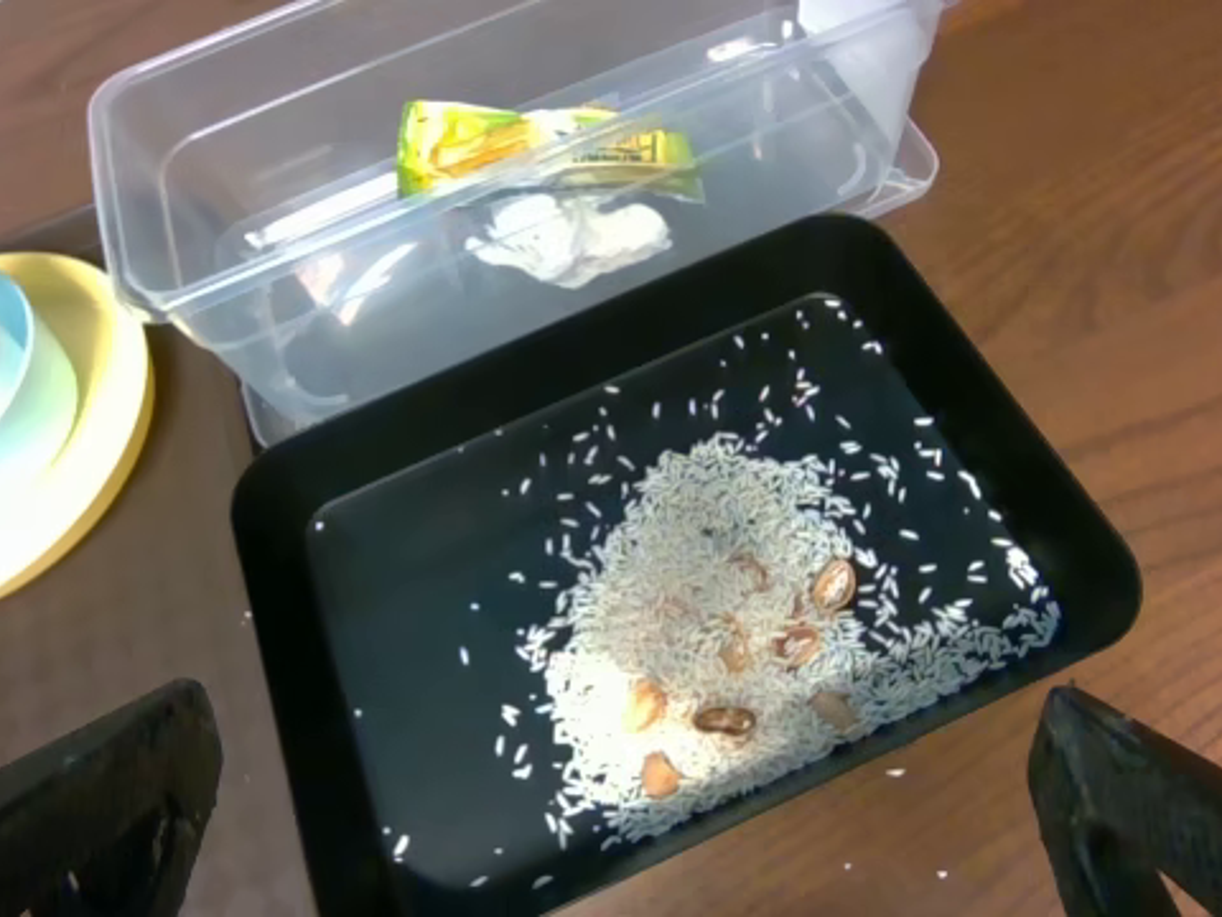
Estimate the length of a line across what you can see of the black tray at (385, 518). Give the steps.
True span ≈ 27.2 cm
Opposite edges: (280, 735), (1022, 413)
Span in the image = √((1022 − 280)² + (735 − 413)²) = 809 px
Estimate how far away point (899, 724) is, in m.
0.272
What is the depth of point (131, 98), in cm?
31.9
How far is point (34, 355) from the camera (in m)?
0.339
